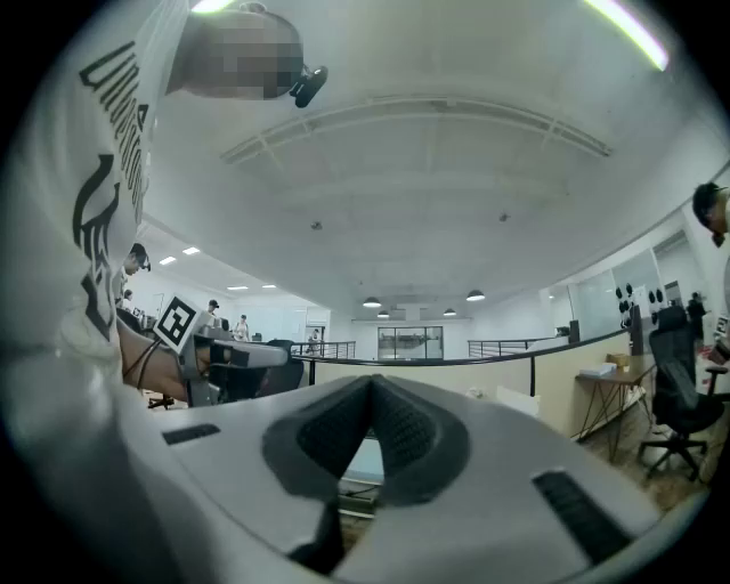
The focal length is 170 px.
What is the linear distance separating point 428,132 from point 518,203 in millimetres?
2347

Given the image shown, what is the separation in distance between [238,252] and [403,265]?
4.113 meters

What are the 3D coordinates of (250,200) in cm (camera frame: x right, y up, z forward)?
(-201.5, 147.5, 235.2)

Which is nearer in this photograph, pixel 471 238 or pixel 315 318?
pixel 471 238

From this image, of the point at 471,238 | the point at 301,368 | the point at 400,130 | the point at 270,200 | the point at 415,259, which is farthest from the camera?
the point at 415,259

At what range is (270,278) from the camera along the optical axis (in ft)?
10.056

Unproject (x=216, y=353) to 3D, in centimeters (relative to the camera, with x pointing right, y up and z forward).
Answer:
(-20.8, -8.8, 17.7)

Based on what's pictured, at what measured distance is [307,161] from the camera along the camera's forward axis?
2146 millimetres

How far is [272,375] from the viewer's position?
3.816 ft

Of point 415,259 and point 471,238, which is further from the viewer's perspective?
point 415,259

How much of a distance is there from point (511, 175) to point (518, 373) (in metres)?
2.996

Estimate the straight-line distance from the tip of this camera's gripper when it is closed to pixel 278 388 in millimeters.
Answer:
1389

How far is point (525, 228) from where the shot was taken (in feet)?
10.394

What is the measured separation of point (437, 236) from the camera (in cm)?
378.8

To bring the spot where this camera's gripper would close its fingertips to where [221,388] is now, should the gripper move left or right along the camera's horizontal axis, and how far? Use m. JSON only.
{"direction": "left", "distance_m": 0.217}

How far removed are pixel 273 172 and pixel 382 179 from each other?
1.774 meters

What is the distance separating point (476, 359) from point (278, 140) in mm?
3157

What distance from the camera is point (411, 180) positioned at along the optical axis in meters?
2.512

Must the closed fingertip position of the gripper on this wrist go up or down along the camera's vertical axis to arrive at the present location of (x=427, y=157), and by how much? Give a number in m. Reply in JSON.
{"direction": "up", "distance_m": 1.969}

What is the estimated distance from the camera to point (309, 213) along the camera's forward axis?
3.177 m

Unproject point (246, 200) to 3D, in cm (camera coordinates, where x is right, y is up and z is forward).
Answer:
(-205.0, 145.9, 230.7)

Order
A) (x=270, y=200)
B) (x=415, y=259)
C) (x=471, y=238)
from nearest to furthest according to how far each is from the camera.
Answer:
1. (x=270, y=200)
2. (x=471, y=238)
3. (x=415, y=259)

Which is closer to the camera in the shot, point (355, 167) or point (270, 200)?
point (355, 167)

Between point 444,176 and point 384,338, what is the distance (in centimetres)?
633.8

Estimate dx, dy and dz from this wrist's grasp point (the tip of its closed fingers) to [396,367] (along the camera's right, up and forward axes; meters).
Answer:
(0.202, -0.551, 1.113)

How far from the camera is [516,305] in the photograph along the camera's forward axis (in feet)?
14.113

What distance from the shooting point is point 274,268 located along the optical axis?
311.8 centimetres
